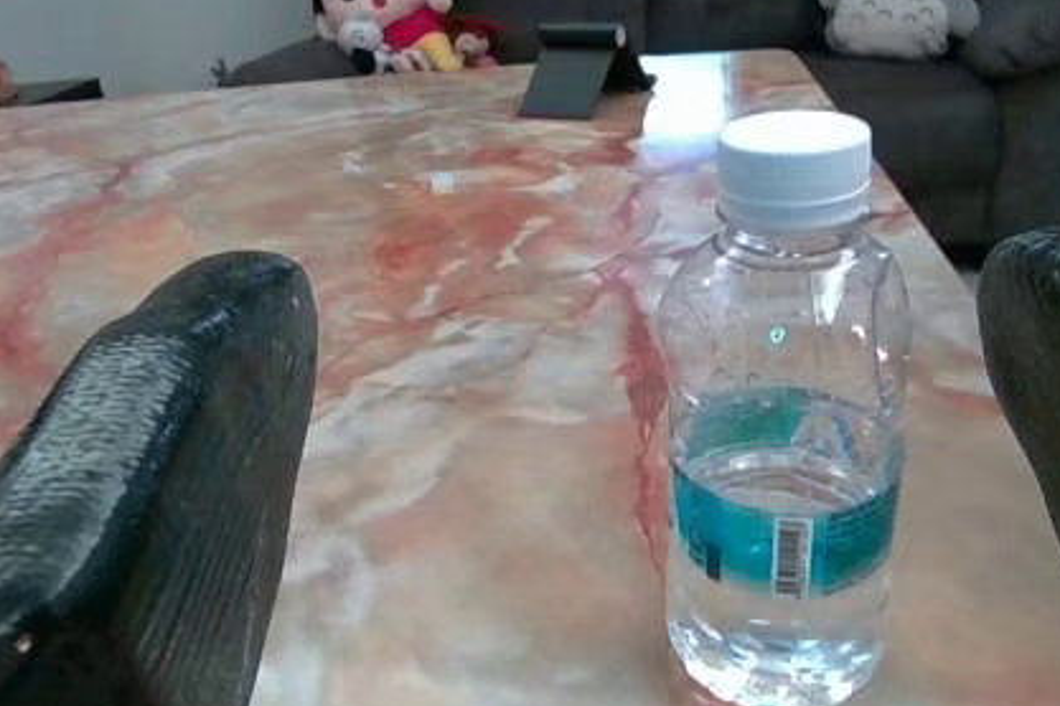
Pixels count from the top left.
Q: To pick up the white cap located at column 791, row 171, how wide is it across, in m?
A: 0.028
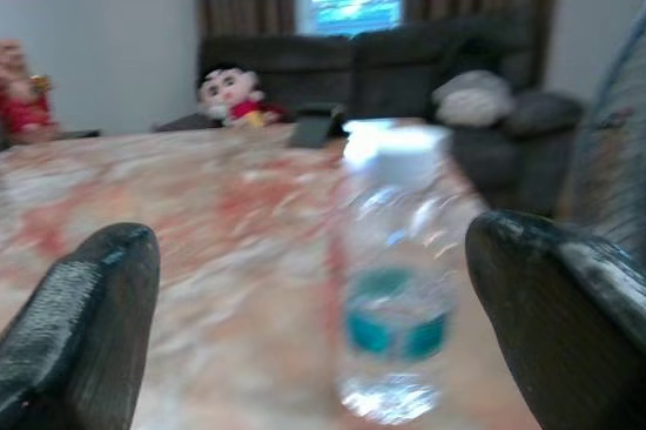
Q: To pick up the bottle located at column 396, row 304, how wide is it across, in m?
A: 0.045
